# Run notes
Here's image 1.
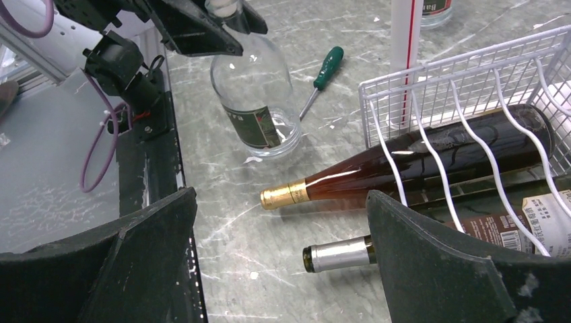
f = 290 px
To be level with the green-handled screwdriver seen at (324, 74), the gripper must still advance 34.7cm.
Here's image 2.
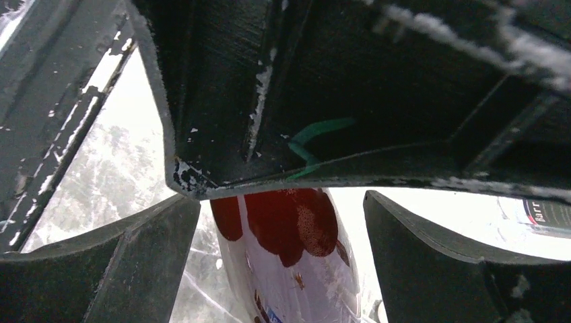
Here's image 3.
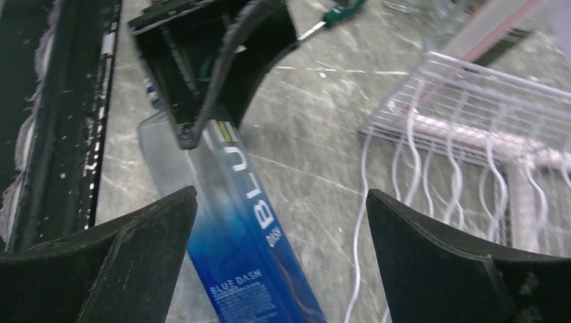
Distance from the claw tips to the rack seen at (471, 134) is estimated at 32.9cm.
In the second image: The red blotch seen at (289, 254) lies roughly 4.8cm from the fingertips.
